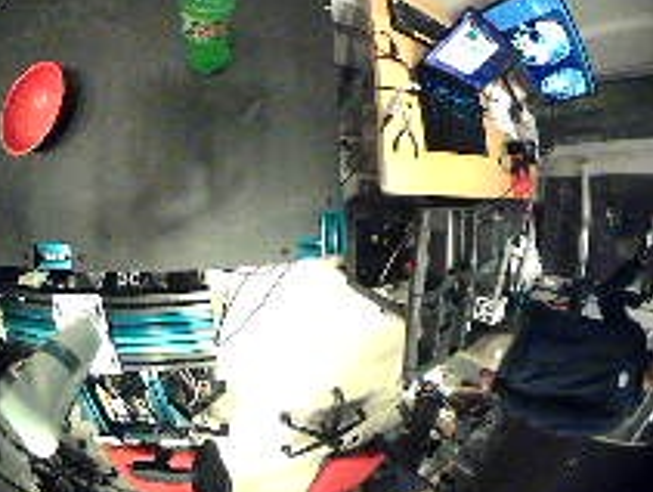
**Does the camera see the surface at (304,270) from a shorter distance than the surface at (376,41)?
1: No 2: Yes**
1

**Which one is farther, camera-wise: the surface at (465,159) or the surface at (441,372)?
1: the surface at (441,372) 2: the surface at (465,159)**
1

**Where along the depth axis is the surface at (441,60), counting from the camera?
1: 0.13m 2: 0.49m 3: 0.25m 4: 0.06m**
2

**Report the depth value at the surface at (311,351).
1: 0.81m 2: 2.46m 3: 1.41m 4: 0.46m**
3

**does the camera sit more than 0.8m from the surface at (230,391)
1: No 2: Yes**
2

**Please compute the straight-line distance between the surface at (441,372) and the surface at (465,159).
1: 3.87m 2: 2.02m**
2

